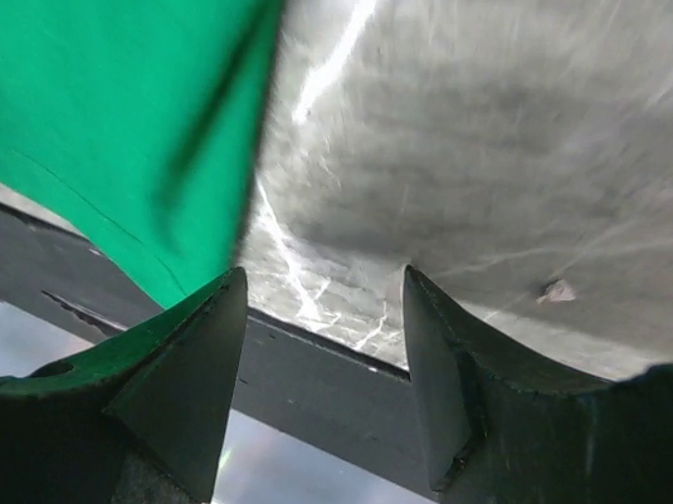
lateral move to align with the green cloth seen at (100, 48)	left by 2 inches
